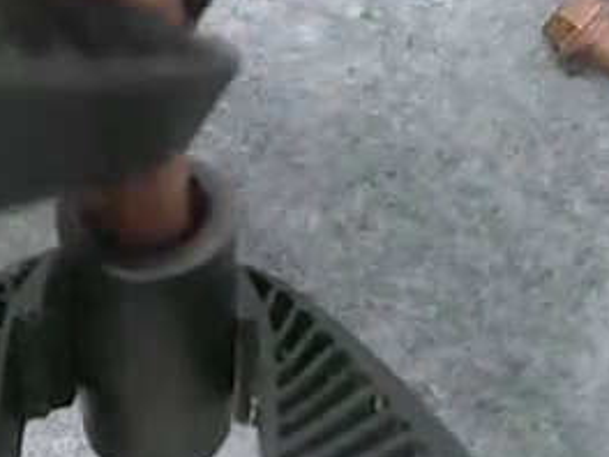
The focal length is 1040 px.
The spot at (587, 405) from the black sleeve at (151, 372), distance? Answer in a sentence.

It comes to 5.3 inches.

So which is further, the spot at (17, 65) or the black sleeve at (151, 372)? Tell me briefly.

Farther: the black sleeve at (151, 372)

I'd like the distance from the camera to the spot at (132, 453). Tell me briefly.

Roughly 5.0 inches from the viewpoint.

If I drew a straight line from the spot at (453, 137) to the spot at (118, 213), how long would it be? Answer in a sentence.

I get 5.8 inches.

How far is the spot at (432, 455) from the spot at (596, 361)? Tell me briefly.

~5.4 inches

